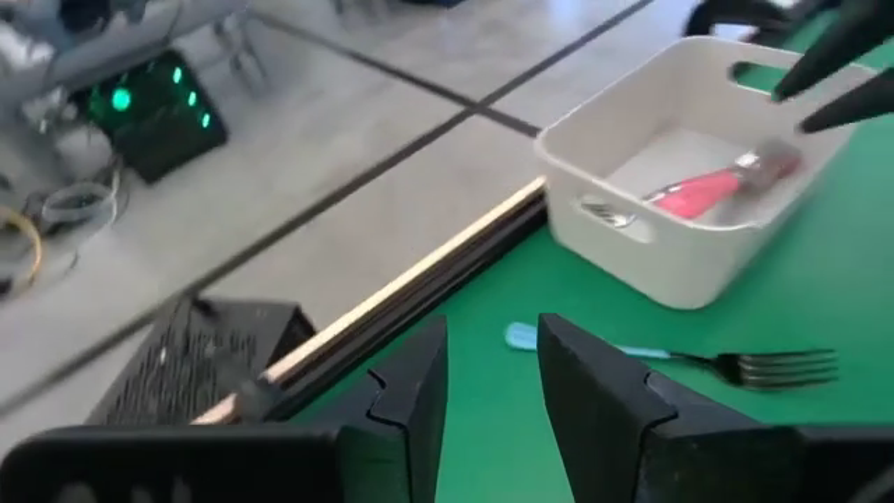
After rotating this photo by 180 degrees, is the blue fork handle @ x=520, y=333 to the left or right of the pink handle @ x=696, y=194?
right
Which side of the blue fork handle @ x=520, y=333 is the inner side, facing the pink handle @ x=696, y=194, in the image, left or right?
right
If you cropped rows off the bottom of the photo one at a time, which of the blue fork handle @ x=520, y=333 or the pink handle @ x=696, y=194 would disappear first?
the blue fork handle
